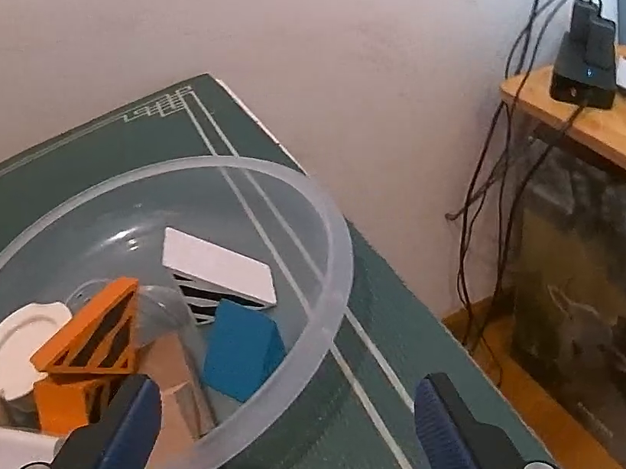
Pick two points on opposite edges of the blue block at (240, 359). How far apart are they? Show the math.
Actual size ≈ 3.6 cm
Opposite edges: (229, 395), (257, 311)
Size in the image = √((257 − 229)² + (395 − 311)²) = 89 px
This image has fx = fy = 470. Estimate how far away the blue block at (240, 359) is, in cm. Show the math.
Distance from the camera = focal length × actual size ÷ size in the image = 470 × 3.6 ÷ 89 = 19.0 cm
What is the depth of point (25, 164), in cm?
47.0
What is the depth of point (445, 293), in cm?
87.9
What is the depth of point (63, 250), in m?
0.274
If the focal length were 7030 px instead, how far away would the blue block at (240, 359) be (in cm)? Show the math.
Distance from the camera = focal length × actual size ÷ size in the image = 7030 × 3.6 ÷ 89 = 284.4 cm
